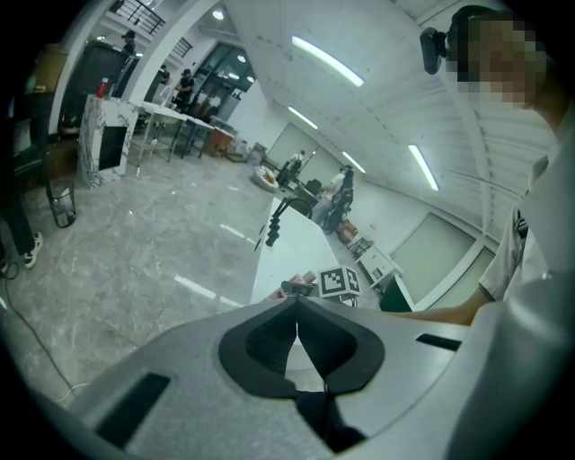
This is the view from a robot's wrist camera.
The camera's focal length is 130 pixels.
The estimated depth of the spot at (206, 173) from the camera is 2278 millimeters.
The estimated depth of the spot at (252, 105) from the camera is 3920 millimeters.
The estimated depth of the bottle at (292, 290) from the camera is 355 millimeters.
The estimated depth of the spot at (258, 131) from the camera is 4347 millimeters.
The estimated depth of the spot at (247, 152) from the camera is 4658 millimeters.
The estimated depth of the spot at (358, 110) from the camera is 2230 millimeters.
